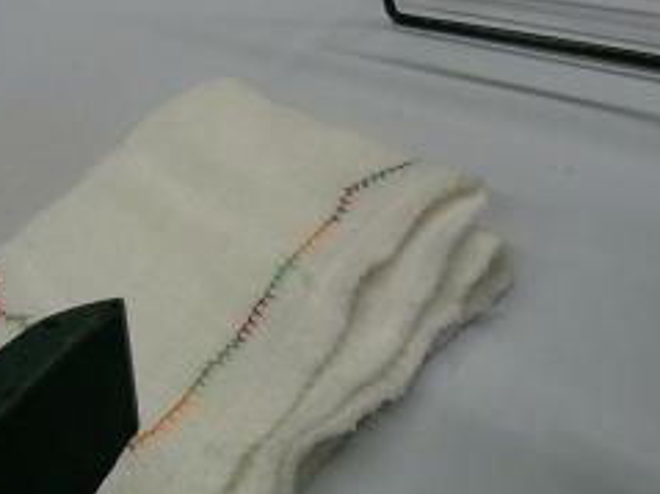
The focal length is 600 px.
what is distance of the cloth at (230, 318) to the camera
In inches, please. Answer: about 6.8 inches
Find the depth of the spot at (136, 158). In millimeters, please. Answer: about 217 millimeters
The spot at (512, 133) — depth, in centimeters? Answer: about 19.7 centimeters
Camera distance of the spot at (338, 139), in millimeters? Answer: about 189 millimeters
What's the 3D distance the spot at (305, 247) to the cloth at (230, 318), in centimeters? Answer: about 3.0 centimeters
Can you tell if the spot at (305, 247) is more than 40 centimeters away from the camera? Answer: nope
